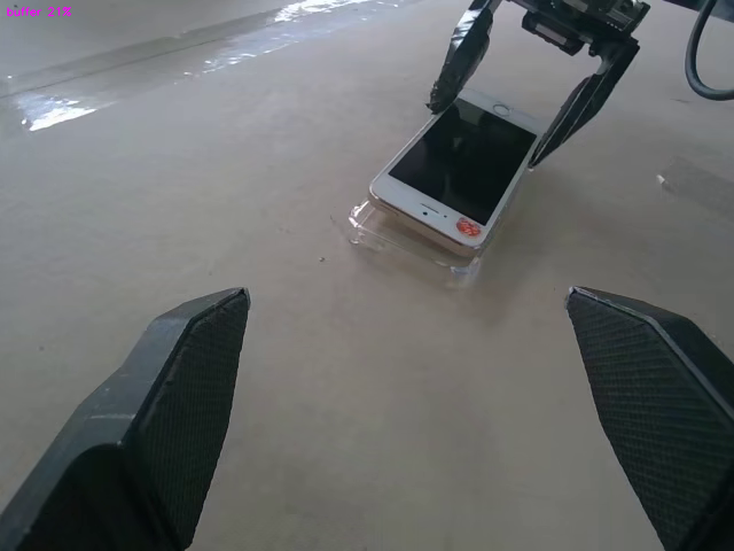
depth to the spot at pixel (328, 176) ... 22.2 centimetres.
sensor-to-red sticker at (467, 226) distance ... 20.2 centimetres.
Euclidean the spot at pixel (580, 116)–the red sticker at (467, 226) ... 9.3 centimetres.
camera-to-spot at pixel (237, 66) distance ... 27.9 centimetres.
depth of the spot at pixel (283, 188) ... 21.1 centimetres.
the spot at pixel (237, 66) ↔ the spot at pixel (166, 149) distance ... 9.9 centimetres.
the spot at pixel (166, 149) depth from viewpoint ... 21.2 centimetres.
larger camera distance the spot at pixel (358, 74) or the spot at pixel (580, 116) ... The spot at pixel (358, 74).
